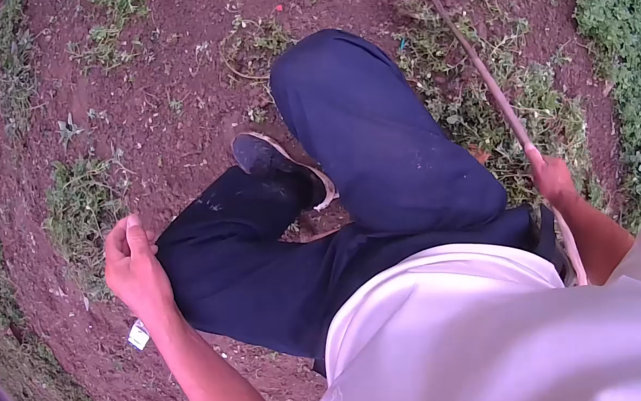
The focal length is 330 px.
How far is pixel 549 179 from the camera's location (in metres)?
0.485

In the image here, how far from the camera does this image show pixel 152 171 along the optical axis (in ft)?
2.747

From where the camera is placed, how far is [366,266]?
1.332 ft

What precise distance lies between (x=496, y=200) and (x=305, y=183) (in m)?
0.418

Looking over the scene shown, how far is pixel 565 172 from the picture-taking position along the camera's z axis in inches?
18.84

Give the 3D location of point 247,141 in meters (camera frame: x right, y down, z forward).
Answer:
(-0.169, -0.133, 0.744)

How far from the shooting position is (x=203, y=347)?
355 mm

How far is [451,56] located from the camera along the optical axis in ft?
2.096

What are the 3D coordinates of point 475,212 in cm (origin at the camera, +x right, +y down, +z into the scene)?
(18.4, 1.4, 36.9)

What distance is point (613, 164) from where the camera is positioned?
0.744m

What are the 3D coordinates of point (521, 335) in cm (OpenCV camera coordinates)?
(13.3, 9.2, 18.2)

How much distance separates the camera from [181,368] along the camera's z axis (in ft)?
1.076

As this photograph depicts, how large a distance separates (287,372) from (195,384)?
0.857 meters

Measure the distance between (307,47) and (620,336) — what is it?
0.377m

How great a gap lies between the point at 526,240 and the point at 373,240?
0.708 ft

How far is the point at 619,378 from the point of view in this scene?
10.3cm

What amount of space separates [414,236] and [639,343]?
0.993 ft
